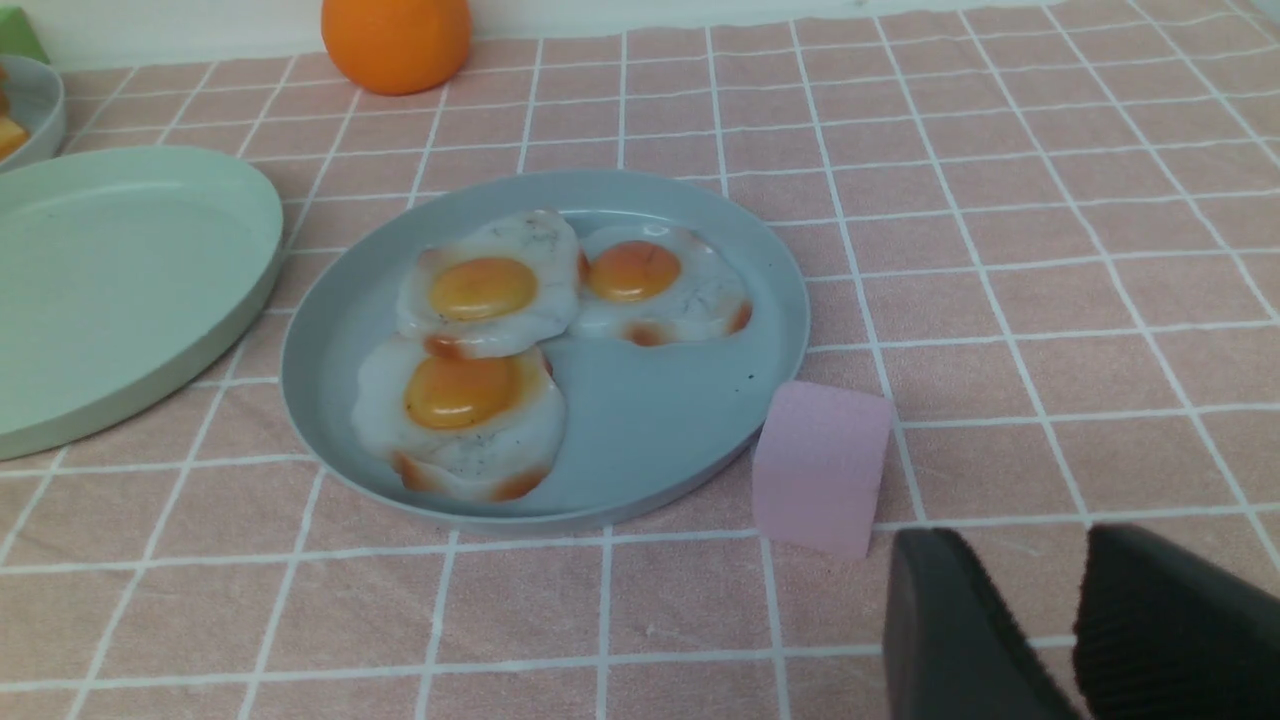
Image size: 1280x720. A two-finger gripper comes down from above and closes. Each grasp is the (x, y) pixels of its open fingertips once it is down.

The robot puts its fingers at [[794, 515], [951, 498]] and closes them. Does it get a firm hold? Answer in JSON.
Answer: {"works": false, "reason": "finger_hits_object"}

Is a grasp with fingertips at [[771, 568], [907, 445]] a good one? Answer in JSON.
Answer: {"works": true}

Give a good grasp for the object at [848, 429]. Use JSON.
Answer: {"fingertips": [[728, 469], [916, 514]]}

